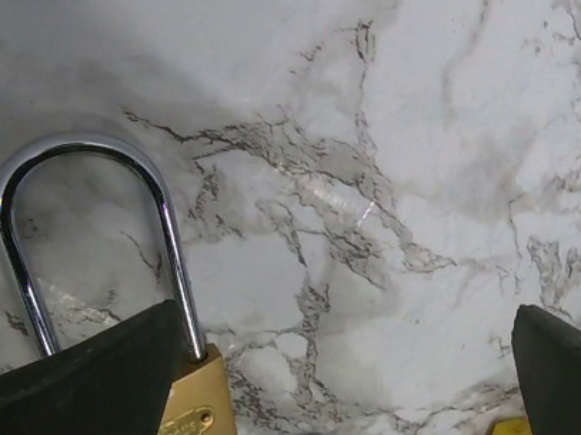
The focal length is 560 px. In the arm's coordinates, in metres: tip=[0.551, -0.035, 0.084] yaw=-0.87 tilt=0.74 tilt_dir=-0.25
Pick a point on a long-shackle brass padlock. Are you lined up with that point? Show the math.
Long-shackle brass padlock: at (199, 434)
Where the gripper would land if lowered vertically: (246, 239)
Offset right in the image ≈ -0.032 m
Offset up in the image ≈ -0.061 m
Image right, in the arm's axes = (cos(yaw), sin(yaw)) = (cos(-0.87), sin(-0.87)) = (0.645, -0.764)
Image up, in the arm's axes = (-sin(yaw), cos(yaw)) = (0.764, 0.645)
Move = offset right · image right + offset up · image up = -0.032 · (0.645, -0.764) + (-0.061) · (0.764, 0.645) = (-0.067, -0.015) m
New position = tip + move = (0.551, -0.035) + (-0.067, -0.015) = (0.484, -0.050) m
Distance to move = √((-0.067)² + (-0.015)²) = 0.069 m
Lined up (within 0.02 m)? 0.069 ≥ 0.02, so no
